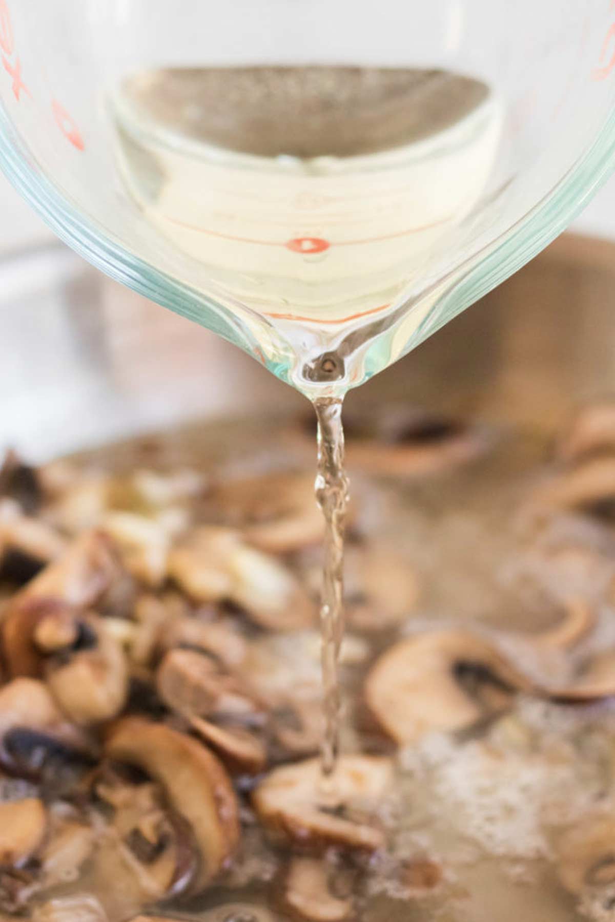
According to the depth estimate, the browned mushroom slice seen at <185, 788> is 34.5 cm from the camera.
